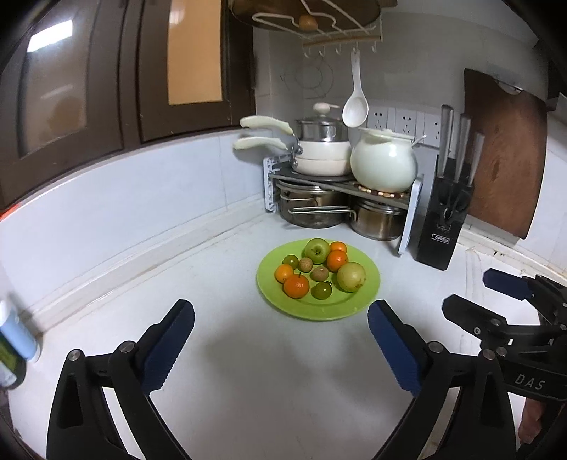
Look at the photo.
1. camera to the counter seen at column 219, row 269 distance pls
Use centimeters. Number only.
42.2
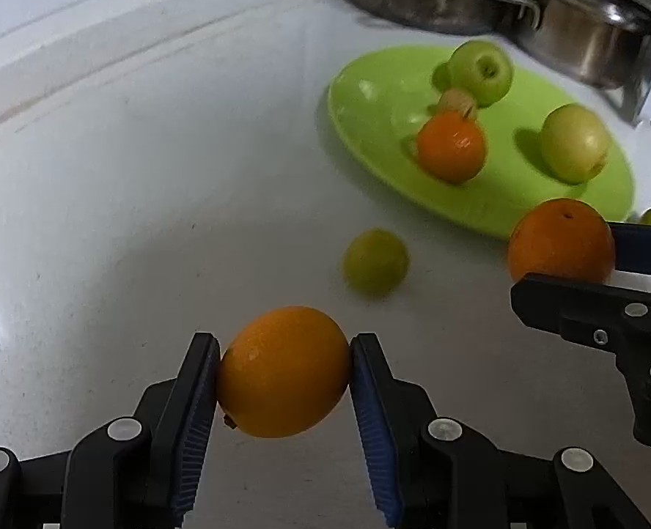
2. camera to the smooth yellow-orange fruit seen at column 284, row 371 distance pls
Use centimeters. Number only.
10.2
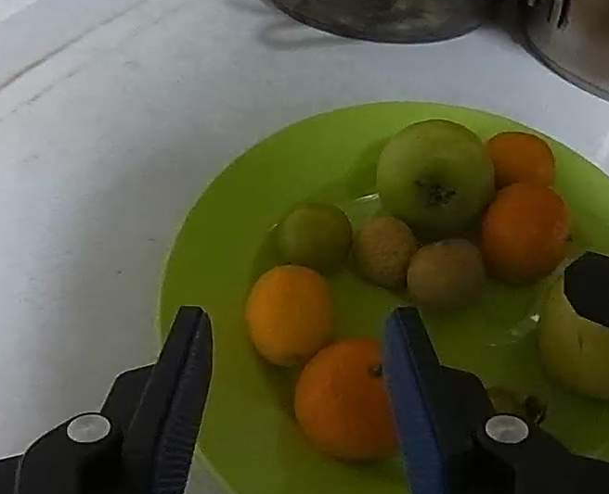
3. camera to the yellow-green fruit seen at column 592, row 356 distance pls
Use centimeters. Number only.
17.3
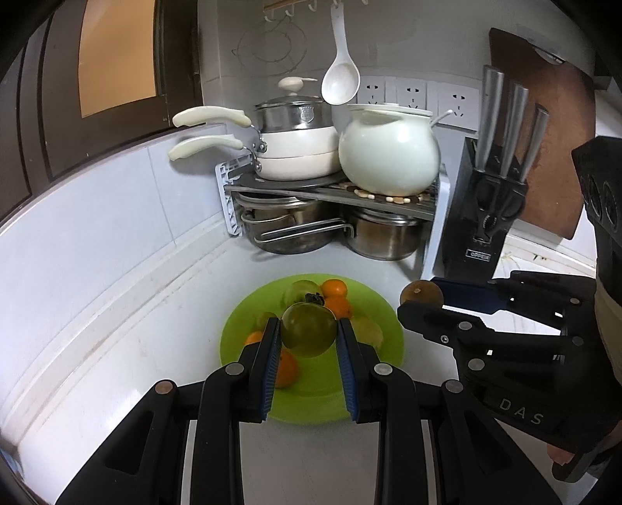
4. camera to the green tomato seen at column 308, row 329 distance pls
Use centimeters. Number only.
10.6
